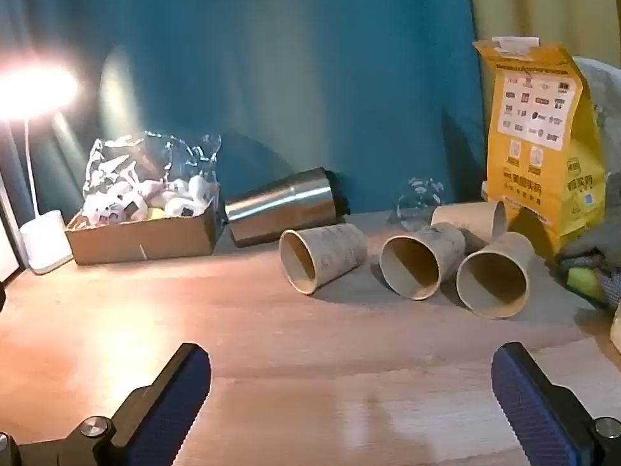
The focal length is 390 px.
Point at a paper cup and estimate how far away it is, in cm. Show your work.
Location: (418, 260)
Endpoints: (382, 274), (464, 252)
Size in pixels = √((464 - 382)² + (274 - 252)²) = 85 px
Actual size ≈ 9.3 cm
Depth = focal length · actual size / size in pixels = 390 · 9.3 / 85 = 42.7 cm
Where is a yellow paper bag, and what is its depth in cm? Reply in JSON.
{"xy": [545, 157], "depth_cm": 40.2}
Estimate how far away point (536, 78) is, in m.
0.401
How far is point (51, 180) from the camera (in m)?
0.549
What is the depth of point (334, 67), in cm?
54.1
